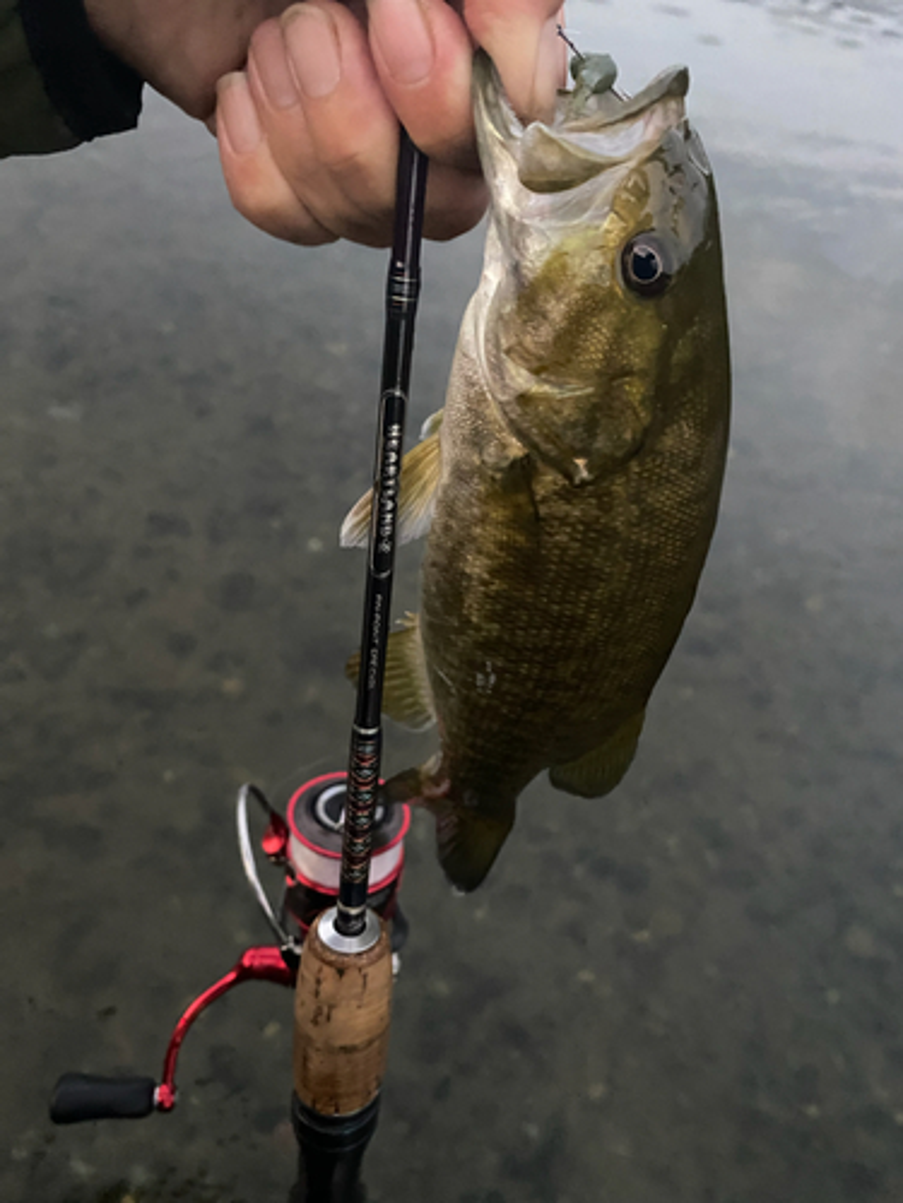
distance camera the cork rod handle at <340, 1026>
In mm, please. Answer: Its depth is about 530 mm.
What is the Euclidean distance between the black rod at <379, 535> and the cork rod handle at <340, 1026>? In mm, please. Answer: ~198 mm
Estimate depth: the black rod at <379, 535>. In mm, please. Answer: Estimated at 478 mm.
Distance from pixel <456, 54> to pixel <677, 273>? In mm, please. Answer: I'd say 99 mm.
Give me the range from the camera to pixel <677, 273>. In mm, please. Answer: The depth is 444 mm.
i need the depth for pixel <456, 54>
In mm, please. Answer: Estimated at 410 mm.
Determine the distance from pixel <593, 537> to pixel <311, 56>. In mm, please. Answer: The distance is about 181 mm.
